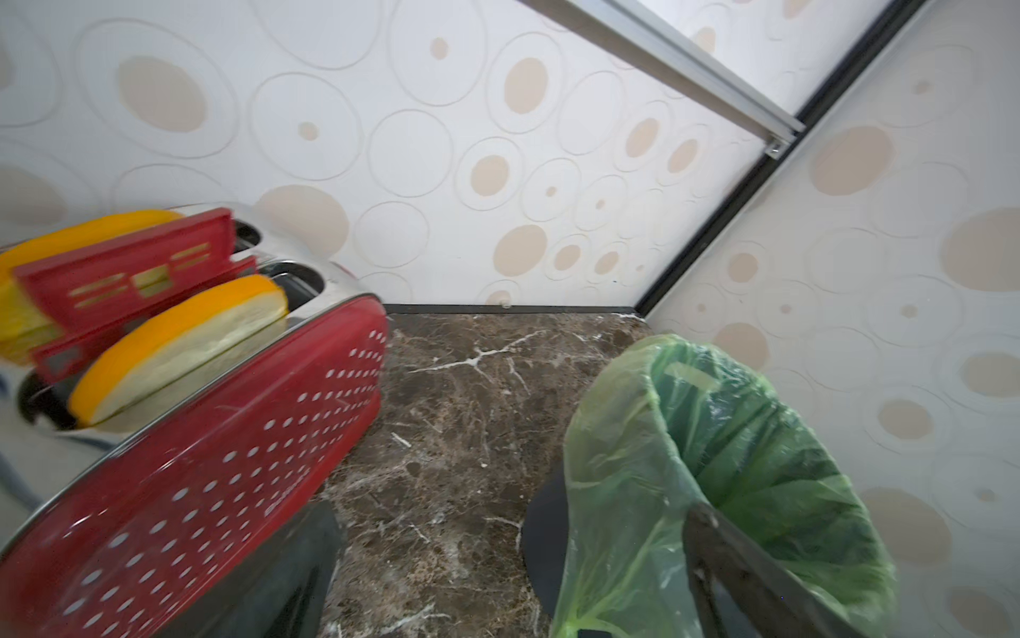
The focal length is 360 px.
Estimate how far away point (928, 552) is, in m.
0.538
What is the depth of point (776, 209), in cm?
69.6
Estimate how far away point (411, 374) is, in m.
0.481
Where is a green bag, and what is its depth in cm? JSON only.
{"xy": [731, 448], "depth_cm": 34.8}
